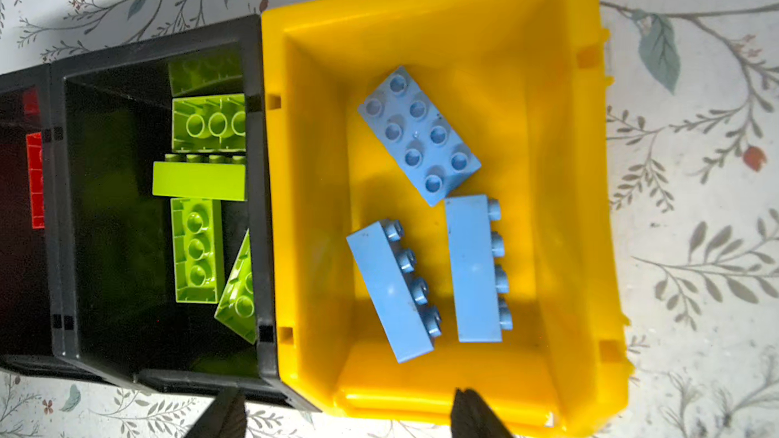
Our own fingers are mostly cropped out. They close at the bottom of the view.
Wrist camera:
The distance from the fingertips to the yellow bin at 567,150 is 10.5 cm.
